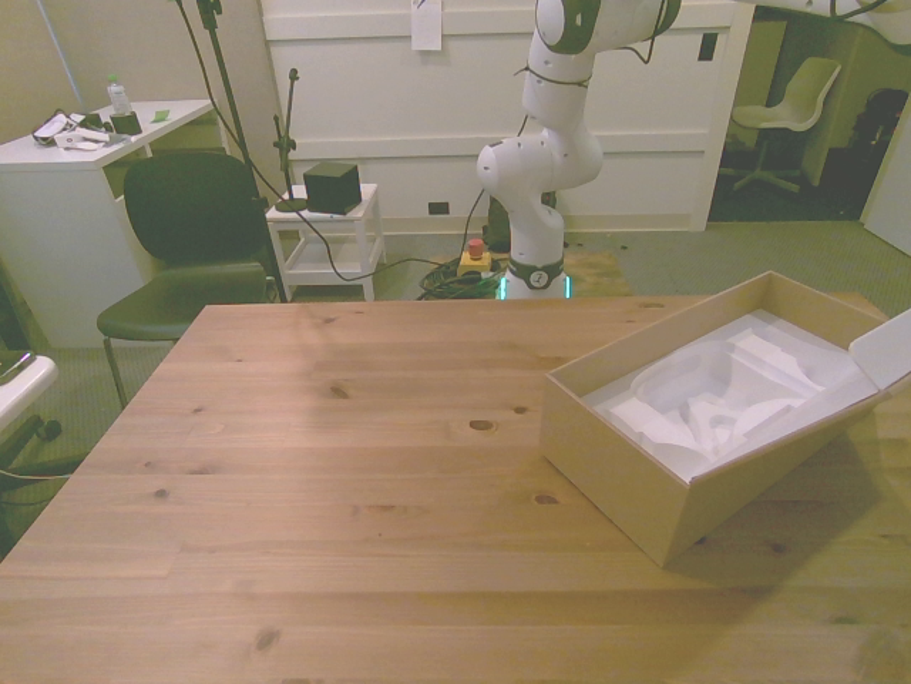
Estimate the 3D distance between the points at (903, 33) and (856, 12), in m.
0.082
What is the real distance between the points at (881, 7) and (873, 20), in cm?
3.8
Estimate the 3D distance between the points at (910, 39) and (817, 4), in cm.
11.8
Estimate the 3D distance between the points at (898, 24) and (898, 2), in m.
0.039
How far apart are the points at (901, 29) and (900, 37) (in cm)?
1.9
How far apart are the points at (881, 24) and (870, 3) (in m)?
0.045
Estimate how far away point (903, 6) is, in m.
0.478
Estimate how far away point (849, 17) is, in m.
0.586
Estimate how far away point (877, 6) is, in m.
0.486
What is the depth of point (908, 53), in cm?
54.8
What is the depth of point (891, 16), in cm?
49.5
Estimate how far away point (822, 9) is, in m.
0.601
